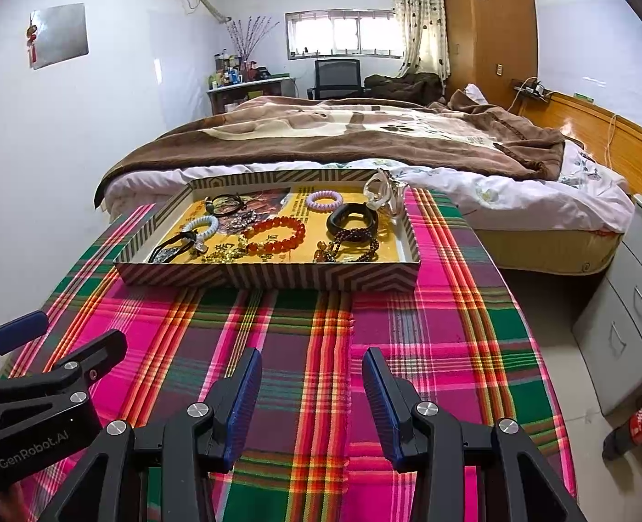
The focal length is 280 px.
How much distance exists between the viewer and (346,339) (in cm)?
21.5

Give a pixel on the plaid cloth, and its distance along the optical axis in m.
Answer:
(427,344), 0.206 m

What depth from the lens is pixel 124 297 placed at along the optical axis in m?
0.262

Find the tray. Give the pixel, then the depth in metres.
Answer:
(266, 275), 0.248 metres

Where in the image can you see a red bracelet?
(278, 236)

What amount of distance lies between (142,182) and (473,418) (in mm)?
901

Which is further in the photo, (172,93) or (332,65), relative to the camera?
(332,65)

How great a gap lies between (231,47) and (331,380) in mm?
3191

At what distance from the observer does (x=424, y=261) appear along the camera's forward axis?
0.288 m

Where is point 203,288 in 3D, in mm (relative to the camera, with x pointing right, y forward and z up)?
(-120, 269, -26)

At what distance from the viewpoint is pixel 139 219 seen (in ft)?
1.377

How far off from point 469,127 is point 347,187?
4.330 ft

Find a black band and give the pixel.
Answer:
(353,218)

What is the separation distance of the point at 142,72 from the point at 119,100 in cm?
32.3

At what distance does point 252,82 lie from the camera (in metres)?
2.156

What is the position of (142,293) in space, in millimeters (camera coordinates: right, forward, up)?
(-197, 267, -32)

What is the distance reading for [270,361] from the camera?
0.661ft

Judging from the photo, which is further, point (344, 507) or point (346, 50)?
point (346, 50)

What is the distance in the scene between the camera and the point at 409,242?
0.904 feet

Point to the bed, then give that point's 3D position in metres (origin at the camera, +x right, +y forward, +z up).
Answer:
(358, 137), at (0.127, 0.877, 0.413)

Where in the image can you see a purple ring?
[323,199]

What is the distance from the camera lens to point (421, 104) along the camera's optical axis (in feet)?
6.720
